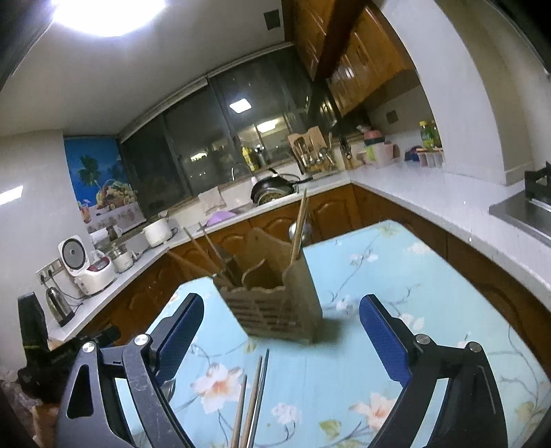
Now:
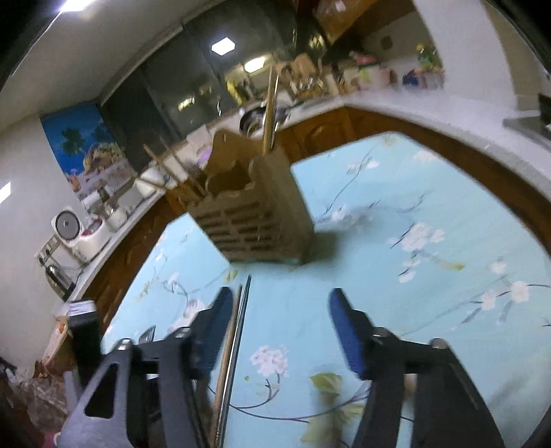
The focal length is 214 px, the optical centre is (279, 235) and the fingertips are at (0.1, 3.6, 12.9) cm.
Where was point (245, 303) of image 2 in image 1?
[265, 370]
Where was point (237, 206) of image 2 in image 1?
[266, 299]
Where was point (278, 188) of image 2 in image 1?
[300, 289]
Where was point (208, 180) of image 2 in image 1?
[244, 275]
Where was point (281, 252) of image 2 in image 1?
[296, 334]
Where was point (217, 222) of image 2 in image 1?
[245, 306]
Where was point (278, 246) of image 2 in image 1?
[293, 330]
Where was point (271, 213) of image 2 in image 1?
[293, 308]
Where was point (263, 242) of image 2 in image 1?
[283, 326]
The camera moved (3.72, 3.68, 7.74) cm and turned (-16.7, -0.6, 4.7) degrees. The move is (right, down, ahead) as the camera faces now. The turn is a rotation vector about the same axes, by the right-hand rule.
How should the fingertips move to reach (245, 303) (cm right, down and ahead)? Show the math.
In image 1: (265, 370)
Lens distortion: noticeable, but triangulation still works here
With the camera's turn undone = (265, 370) rotated by (16.7, 0.6, -4.7) degrees = (276, 295)
Parallax in x = 276 - 245 = 31 px
Pixels from centre = 276 - 279 = -3 px
Depth = (focal length * move right - pixels from centre * move ahead) / parallax = (214 * 3.72 - (-3) * 7.74) / 31 = (796.08 - (-23.22)) / 31 = 819.3 / 31 = 26.4 cm
Right of the camera ≈ -4.4 cm
Down from the camera ≈ 8.7 cm
From the fingertips = (right, down, depth) - fingertips = (-4.4, 8.7, 26.4) - (0.1, 3.6, 12.9) = (-4.5, 5.1, 13.5) cm
Is that point where the fingertips would close? no
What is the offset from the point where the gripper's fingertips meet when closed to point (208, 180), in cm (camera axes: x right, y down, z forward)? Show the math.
In image 1: (244, 275)
Lens distortion: too large to triangulate
Depth by eye ≈ 24.0 cm
Right of the camera ≈ -8.6 cm
Down from the camera ≈ -6.7 cm
From the fingertips = (right, down, depth) - fingertips = (-8.6, -6.7, 24.0) - (0.1, 3.6, 12.9) = (-8.7, -10.3, 11.1) cm
Is that point where the fingertips would close? no
